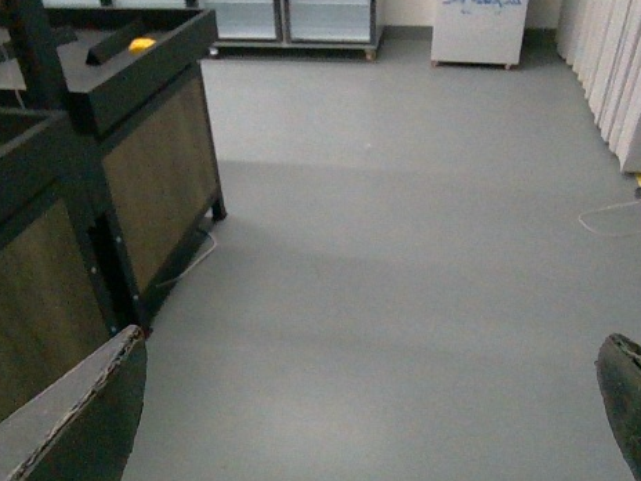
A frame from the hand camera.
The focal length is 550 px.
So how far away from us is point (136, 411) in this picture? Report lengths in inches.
roughly 3.7 in
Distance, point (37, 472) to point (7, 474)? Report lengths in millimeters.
roughly 4 mm
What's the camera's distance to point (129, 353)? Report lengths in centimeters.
roughly 9.1 cm
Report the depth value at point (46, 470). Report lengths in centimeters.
roughly 7.1 cm
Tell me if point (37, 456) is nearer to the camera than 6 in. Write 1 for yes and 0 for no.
1
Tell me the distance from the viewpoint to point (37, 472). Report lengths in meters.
roughly 0.069 m
